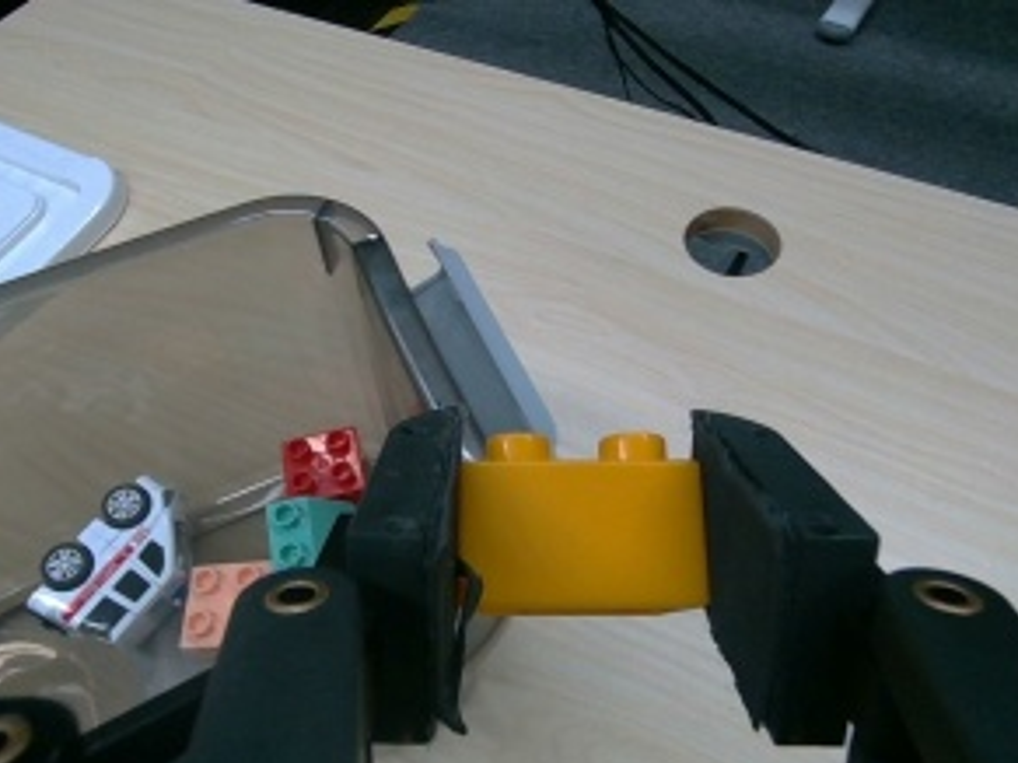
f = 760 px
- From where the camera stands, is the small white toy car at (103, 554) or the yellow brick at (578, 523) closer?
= yellow brick
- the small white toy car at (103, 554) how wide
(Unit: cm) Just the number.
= 3.8
